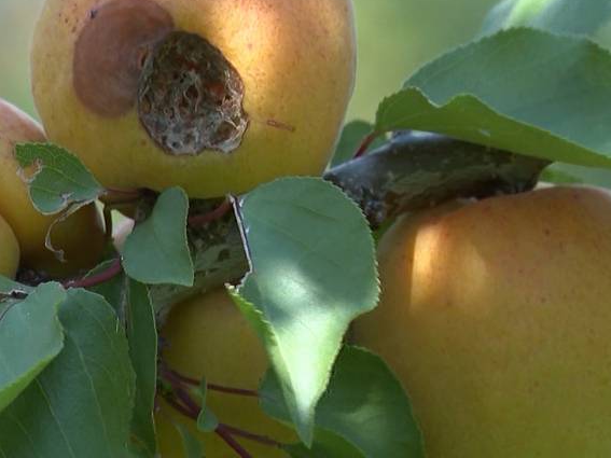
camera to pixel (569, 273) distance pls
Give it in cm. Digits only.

27.4

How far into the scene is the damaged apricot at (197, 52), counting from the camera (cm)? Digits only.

27.0

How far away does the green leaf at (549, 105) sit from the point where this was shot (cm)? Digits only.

27.3

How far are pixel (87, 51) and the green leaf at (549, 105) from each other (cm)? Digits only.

6.9

